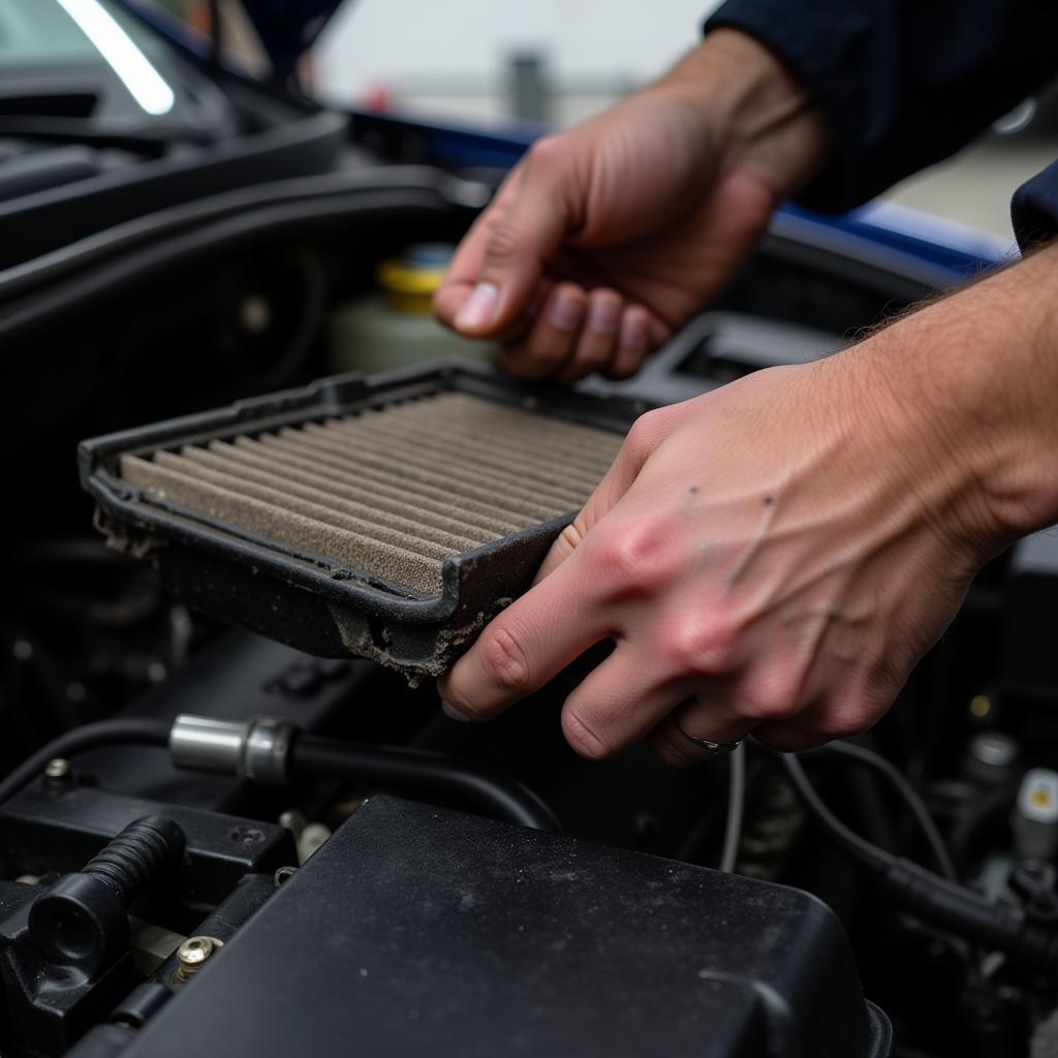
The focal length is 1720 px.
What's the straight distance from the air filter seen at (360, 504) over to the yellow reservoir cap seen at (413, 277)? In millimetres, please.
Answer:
371
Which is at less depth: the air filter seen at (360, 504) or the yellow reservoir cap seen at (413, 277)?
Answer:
air filter
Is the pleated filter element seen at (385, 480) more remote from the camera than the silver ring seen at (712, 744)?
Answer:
yes
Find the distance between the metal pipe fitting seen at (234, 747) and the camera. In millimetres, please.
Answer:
635
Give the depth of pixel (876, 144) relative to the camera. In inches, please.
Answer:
35.5
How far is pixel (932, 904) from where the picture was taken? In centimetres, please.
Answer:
68.1
